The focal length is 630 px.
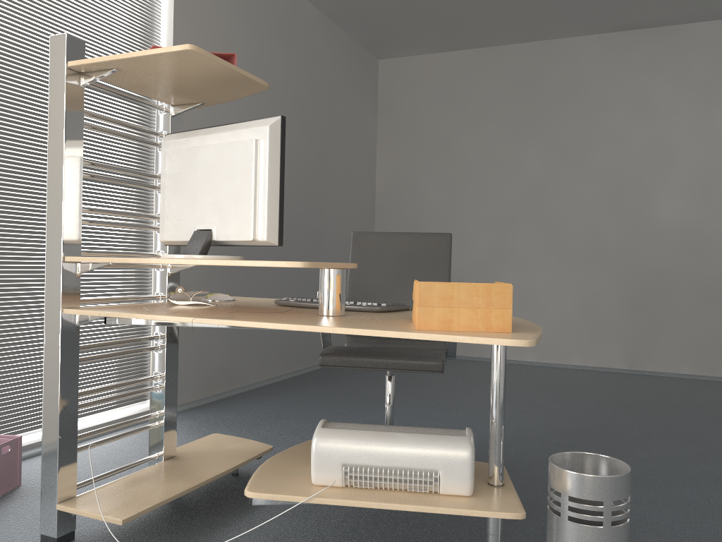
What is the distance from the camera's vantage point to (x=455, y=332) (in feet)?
4.78

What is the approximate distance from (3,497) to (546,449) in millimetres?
2363

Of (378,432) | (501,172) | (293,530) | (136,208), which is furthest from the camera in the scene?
(501,172)

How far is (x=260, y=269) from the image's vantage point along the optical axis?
4.48 m

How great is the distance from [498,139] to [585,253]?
1.33 metres

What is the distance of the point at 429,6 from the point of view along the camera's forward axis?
5070 mm

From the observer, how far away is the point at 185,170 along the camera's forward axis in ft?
6.44

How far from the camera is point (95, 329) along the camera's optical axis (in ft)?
10.5

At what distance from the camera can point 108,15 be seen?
10.6 feet

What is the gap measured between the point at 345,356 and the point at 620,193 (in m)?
4.00

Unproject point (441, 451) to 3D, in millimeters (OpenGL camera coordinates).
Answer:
(209, -470, -1630)

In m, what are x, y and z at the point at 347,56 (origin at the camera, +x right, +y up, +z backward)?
(-0.12, 1.97, -5.73)

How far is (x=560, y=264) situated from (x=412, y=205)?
155cm

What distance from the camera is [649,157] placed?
5402mm

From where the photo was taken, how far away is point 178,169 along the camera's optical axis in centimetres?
199

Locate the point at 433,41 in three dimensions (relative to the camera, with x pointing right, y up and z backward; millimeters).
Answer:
(684, 2144, -5860)

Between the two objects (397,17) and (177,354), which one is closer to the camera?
(177,354)

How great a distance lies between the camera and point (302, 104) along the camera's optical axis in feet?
16.3

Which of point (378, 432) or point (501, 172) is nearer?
point (378, 432)

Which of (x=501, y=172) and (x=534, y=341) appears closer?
(x=534, y=341)

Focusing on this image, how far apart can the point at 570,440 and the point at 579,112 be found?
3422 millimetres

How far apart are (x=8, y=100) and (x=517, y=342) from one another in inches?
98.2

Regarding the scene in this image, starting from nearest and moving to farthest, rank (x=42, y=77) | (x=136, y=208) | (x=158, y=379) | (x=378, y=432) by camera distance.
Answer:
(x=378, y=432) < (x=158, y=379) < (x=42, y=77) < (x=136, y=208)
